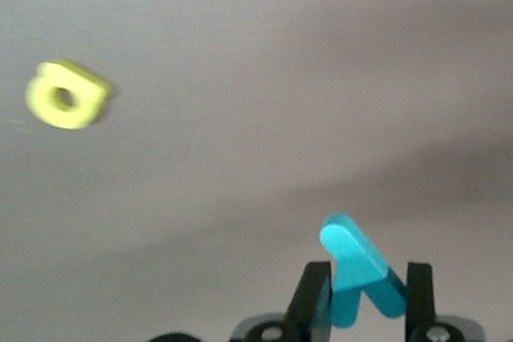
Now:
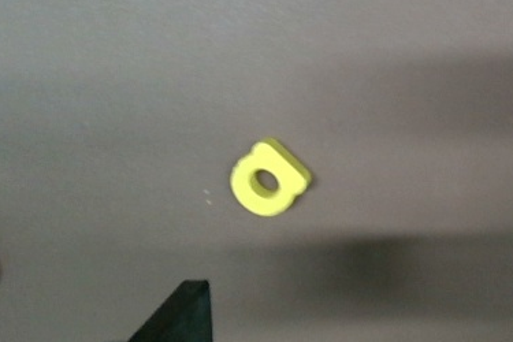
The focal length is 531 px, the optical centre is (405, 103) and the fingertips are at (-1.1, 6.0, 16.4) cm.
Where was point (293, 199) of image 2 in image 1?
[98, 110]
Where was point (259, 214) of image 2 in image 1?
[60, 127]
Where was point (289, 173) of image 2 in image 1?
[87, 90]
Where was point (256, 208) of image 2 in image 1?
[57, 122]
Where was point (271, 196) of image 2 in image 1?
[71, 111]
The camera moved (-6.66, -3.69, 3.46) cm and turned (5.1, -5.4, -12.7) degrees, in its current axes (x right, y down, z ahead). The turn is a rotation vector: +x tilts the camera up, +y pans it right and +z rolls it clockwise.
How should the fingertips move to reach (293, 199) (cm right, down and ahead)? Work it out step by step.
In image 1: (98, 110)
Lens distortion: small
With the camera's turn undone = (98, 110) rotated by (-5.1, 5.4, 12.7) degrees = (162, 96)
Shift in x = 162 - 293 = -131 px
Pixels from centre = 162 - 405 = -243 px
Depth = (focal length * move right - pixels from centre * move ahead) / shift = (531 * (-6.66) - (-243) * 3.46) / (-131) = (-3536.46 - (-840.78)) / (-131) = -2695.68 / (-131) = 20.6 cm
Right of the camera = (x - centre x) * depth / focal length = (293 - 405) * 20.6 / 531 = -4.3 cm
Down from the camera = (y - centre y) * depth / focal length = (199 - 103) * 20.6 / 531 = 3.7 cm
Offset = (right, down, depth) - fingertips = (-4.3, 3.7, 20.6) - (-1.1, 6.0, 16.4) = (-3.2, -2.3, 4.2) cm
Between the fingers? no
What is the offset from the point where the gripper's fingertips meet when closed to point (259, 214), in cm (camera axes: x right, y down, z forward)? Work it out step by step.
In image 1: (60, 127)
Lens distortion: small
With the camera's turn undone = (60, 127) rotated by (-5.1, 5.4, 12.7) degrees = (124, 104)
Shift in x = 124 - 259 = -135 px
Pixels from centre = 124 - 405 = -281 px
Depth = (focal length * move right - pixels from centre * move ahead) / shift = (531 * (-6.66) - (-281) * 3.46) / (-135) = (-3536.46 - (-972.26)) / (-135) = -2564.2 / (-135) = 19.0 cm
Right of the camera = (x - centre x) * depth / focal length = (259 - 405) * 19.0 / 531 = -5.2 cm
Down from the camera = (y - centre y) * depth / focal length = (214 - 103) * 19.0 / 531 = 4.0 cm
Offset = (right, down, depth) - fingertips = (-5.2, 4.0, 19.0) - (-1.1, 6.0, 16.4) = (-4.1, -2.0, 2.6) cm
Between the fingers? no
